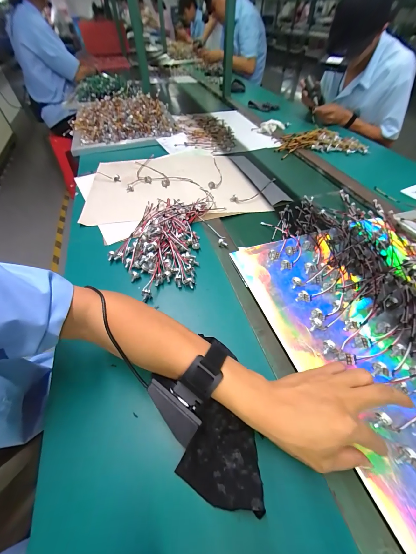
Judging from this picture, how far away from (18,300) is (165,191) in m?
0.540

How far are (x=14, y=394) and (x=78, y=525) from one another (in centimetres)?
16.7

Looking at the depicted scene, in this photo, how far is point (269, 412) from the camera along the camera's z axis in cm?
21.6

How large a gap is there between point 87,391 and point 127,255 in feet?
0.842

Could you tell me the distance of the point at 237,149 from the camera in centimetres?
82.7

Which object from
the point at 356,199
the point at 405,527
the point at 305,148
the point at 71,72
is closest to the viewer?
the point at 405,527

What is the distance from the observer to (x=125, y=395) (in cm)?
32.0

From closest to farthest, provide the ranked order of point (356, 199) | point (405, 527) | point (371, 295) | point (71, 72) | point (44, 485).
point (405, 527) → point (44, 485) → point (371, 295) → point (356, 199) → point (71, 72)

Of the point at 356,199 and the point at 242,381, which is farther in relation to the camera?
the point at 356,199

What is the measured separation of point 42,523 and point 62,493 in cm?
2.7

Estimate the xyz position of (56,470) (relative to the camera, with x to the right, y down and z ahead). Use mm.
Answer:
(-190, 242, 279)

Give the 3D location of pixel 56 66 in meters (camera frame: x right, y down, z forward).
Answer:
(-0.893, -1.242, 1.302)

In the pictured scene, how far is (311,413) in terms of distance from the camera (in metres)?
0.211

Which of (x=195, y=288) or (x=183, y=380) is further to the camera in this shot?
(x=195, y=288)

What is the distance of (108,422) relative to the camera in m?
0.308

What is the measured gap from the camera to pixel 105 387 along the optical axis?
32.2cm

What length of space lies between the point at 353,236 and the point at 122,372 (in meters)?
0.523

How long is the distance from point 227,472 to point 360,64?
1297 mm

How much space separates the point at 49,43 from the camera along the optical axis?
1.214 metres

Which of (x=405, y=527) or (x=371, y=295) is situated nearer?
(x=405, y=527)

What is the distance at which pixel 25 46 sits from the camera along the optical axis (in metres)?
1.254

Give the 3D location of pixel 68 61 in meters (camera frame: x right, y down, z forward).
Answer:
(-0.816, -1.264, 1.297)

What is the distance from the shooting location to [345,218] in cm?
53.8
